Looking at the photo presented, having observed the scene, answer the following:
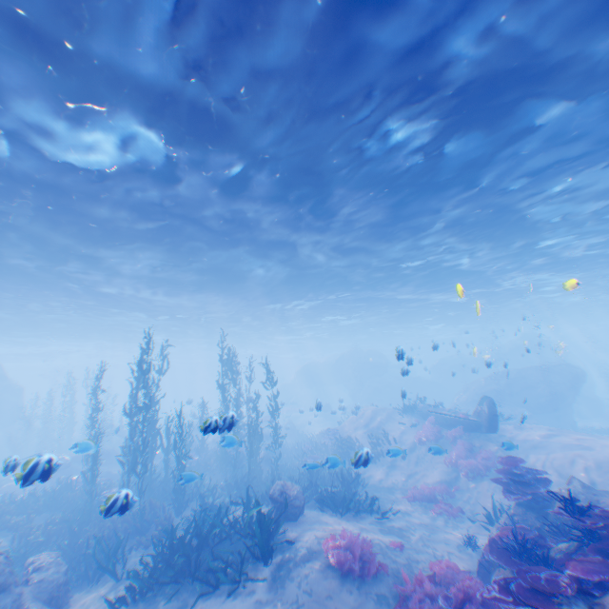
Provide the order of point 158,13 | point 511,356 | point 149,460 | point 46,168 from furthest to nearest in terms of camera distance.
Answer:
1. point 511,356
2. point 149,460
3. point 46,168
4. point 158,13

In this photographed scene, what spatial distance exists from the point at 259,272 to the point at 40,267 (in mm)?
12063

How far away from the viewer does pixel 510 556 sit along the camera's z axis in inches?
275

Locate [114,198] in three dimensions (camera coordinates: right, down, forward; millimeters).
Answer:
(-7077, -3955, 11352)

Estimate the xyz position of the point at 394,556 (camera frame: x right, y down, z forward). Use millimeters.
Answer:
(2540, 7110, 8602)

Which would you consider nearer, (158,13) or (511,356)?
(158,13)

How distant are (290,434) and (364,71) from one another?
1192 inches

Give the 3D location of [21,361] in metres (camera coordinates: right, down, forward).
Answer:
(-51.77, 10.35, 55.69)

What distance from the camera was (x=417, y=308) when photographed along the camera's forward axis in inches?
1329

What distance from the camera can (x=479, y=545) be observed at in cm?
1016

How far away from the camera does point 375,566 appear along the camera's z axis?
762 cm

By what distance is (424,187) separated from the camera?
11969 mm

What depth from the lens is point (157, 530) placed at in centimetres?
1155

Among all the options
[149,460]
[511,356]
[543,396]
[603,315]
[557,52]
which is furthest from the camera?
[603,315]

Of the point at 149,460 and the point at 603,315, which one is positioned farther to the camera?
the point at 603,315

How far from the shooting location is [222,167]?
33.3 feet

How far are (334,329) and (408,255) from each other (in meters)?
26.4

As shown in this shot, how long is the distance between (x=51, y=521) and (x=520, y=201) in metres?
24.9

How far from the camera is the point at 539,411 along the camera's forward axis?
2653cm

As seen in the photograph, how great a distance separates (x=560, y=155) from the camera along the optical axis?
34.9ft

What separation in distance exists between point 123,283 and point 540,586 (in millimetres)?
22634

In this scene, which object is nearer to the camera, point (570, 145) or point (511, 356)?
point (570, 145)

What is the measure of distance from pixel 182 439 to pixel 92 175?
443 inches
